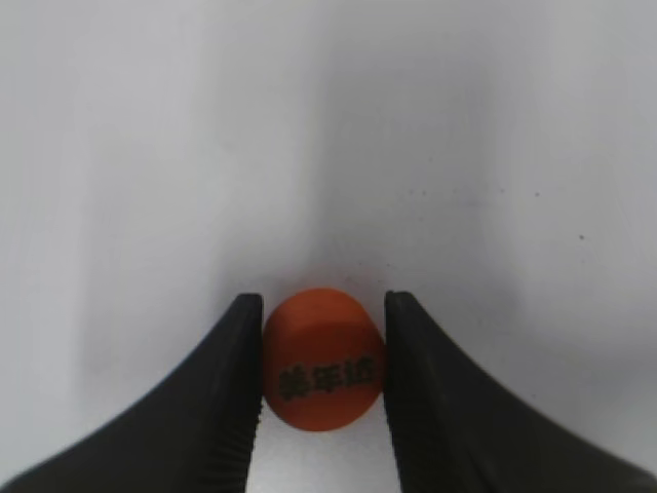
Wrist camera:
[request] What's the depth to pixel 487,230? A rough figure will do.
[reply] 13 cm
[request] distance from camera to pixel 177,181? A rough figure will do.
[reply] 13 cm
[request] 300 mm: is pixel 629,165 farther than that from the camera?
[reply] no
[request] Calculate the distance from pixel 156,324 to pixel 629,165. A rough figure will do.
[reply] 12 cm
